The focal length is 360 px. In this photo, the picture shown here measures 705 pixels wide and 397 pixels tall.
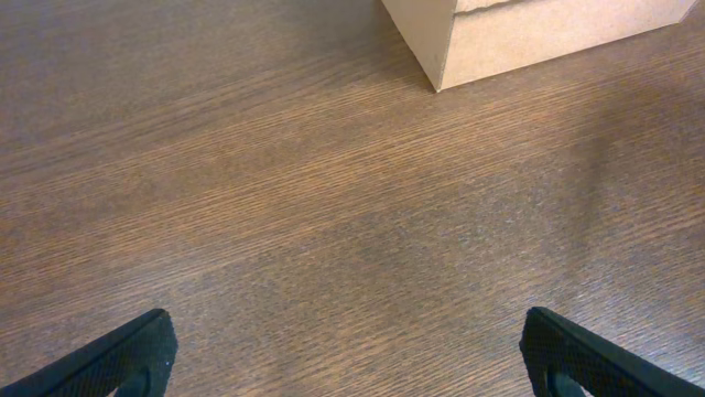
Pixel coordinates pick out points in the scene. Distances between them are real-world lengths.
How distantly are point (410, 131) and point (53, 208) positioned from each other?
226 millimetres

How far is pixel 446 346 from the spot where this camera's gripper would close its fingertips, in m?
0.095

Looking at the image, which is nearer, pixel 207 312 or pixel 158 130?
pixel 207 312

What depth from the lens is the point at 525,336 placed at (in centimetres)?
9.5

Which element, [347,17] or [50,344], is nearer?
[50,344]

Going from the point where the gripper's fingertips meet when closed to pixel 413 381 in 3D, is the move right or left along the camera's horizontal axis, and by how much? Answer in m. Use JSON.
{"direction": "right", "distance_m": 0.029}

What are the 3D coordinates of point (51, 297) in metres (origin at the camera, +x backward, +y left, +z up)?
(-0.191, 0.163, -0.053)

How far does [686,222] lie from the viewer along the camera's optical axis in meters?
0.192

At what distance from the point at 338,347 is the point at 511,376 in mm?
81

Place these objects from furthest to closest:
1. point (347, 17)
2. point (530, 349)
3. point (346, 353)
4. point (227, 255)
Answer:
point (347, 17) → point (227, 255) → point (346, 353) → point (530, 349)

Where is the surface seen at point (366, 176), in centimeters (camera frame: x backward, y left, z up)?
(-21.5, -0.8, 1.4)

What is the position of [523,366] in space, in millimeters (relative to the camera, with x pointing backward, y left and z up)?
(-164, -79, -77)

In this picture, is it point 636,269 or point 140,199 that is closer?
point 636,269

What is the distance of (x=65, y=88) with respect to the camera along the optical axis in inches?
10.40

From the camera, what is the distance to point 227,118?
24.2 cm

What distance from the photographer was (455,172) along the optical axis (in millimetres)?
214

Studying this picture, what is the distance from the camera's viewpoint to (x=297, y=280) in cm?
18.8

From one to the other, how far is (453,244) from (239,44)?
0.219 meters

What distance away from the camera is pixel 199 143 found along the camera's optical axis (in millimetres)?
233

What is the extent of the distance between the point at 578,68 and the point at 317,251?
0.719 ft

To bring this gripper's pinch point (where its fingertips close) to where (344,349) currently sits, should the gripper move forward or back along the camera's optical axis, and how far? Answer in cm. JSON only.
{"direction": "forward", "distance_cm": 7.7}

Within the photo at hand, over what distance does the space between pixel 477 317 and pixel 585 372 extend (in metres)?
0.108

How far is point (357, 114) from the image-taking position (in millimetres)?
238

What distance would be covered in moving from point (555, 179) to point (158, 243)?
23.3 cm

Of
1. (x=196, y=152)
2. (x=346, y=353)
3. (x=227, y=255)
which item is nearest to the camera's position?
(x=346, y=353)

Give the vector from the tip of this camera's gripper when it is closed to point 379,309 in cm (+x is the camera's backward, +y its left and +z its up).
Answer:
(-8.4, -1.4, -2.1)

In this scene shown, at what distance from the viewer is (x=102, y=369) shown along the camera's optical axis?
6.8 cm
